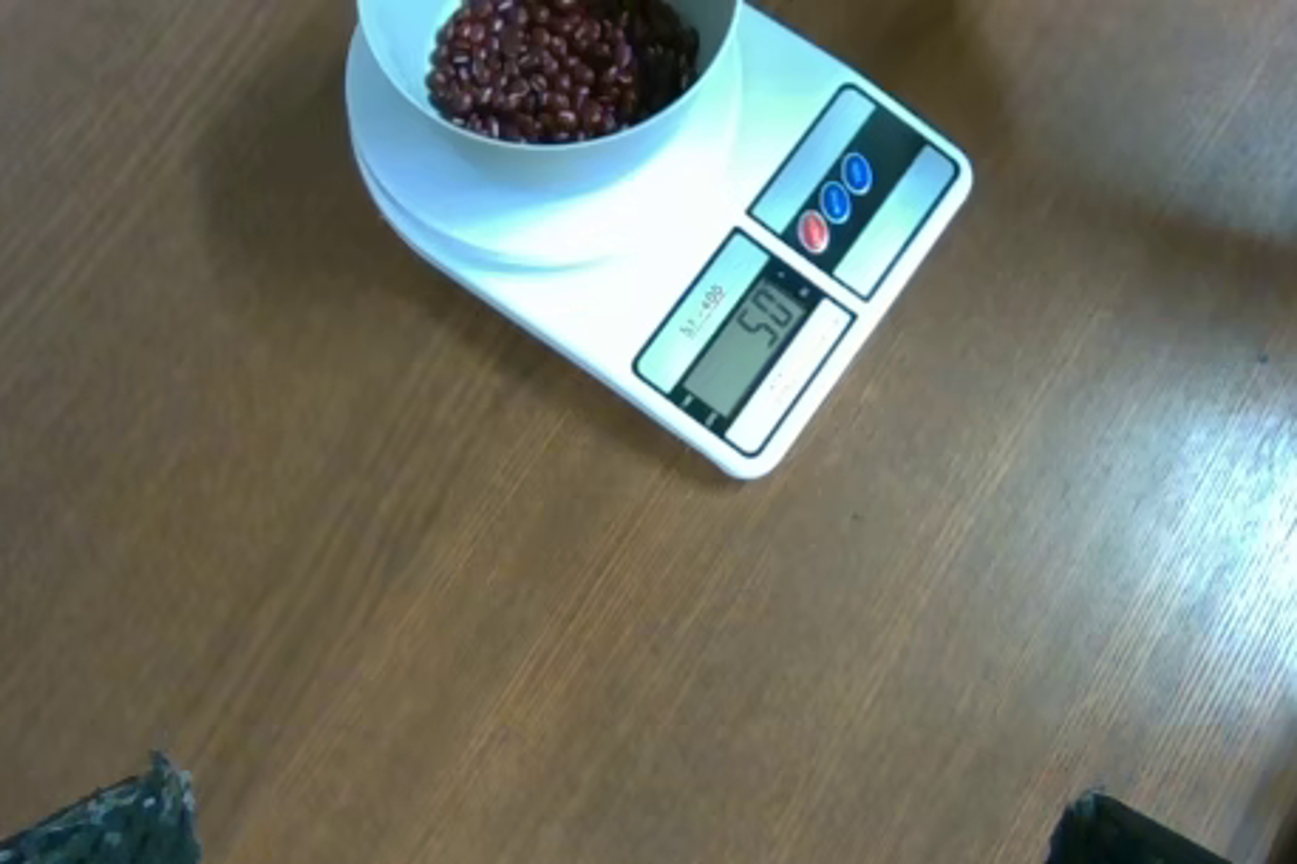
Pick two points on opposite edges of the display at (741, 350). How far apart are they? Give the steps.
True size ≈ 5.0 cm
Endpoints: (705, 400), (784, 293)
Size in the image = √((784 - 705)² + (400 - 293)²) = 133 px
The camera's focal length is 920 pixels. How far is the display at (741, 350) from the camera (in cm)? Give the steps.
Depth = focal length · true size / size in the image = 920 · 5.0 / 133 = 34.6 cm
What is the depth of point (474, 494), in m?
0.339
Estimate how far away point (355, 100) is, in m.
0.324
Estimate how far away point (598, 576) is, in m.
0.333
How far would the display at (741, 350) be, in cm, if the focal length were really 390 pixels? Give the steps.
Depth = focal length · true size / size in the image = 390 · 5.0 / 133 = 14.7 cm
